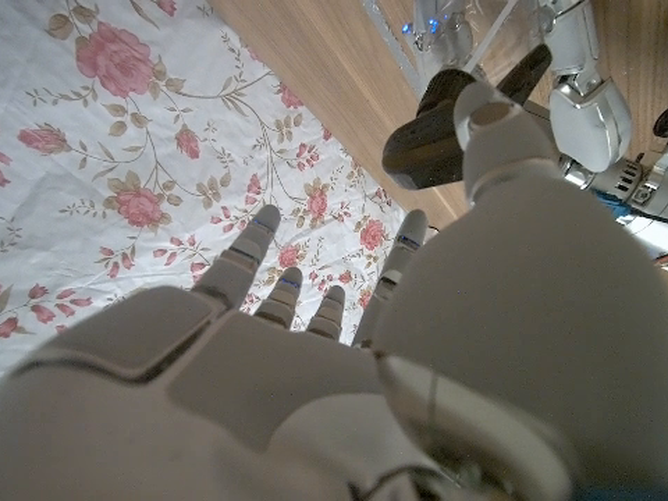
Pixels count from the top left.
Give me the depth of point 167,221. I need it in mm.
about 514mm

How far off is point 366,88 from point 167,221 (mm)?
about 368mm

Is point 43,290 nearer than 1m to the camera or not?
yes

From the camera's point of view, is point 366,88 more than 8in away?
yes

